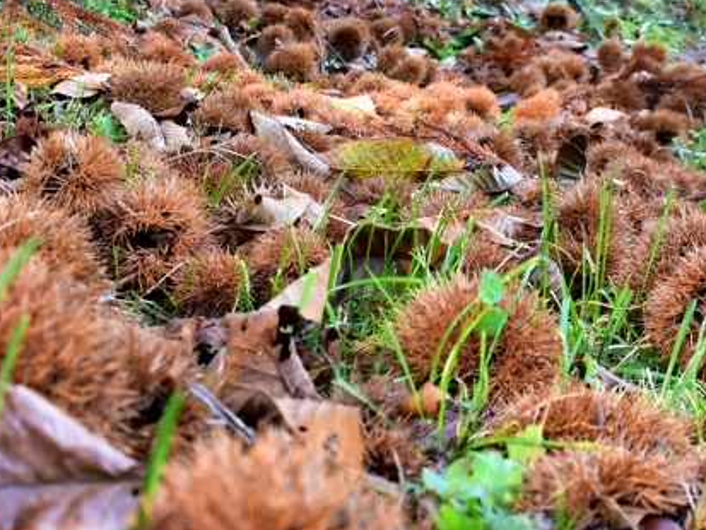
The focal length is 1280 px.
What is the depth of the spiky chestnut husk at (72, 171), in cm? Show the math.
Opposite edges: (34, 147), (116, 189)
True size ≈ 4.2 cm
Apparent size = √((116 - 34)² + (189 - 147)²) = 92 px
Depth = focal length × true size / apparent size = 1280 × 4.2 / 92 = 58.4 cm
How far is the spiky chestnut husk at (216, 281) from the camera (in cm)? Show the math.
Opposite edges: (172, 281), (250, 281)
True size ≈ 3.3 cm
Apparent size = 250 - 172 = 78 px
Depth = focal length × true size / apparent size = 1280 × 3.3 / 78 = 54.2 cm
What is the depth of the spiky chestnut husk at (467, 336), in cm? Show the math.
Opposite edges: (393, 333), (560, 333)
True size ≈ 6.7 cm
Apparent size = 560 - 393 = 167 px
Depth = focal length × true size / apparent size = 1280 × 6.7 / 167 = 51.4 cm
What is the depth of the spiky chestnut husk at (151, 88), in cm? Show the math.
Opposite edges: (109, 84), (186, 84)
True size ≈ 4.4 cm
Apparent size = 186 - 109 = 77 px
Depth = focal length × true size / apparent size = 1280 × 4.4 / 77 = 73.1 cm
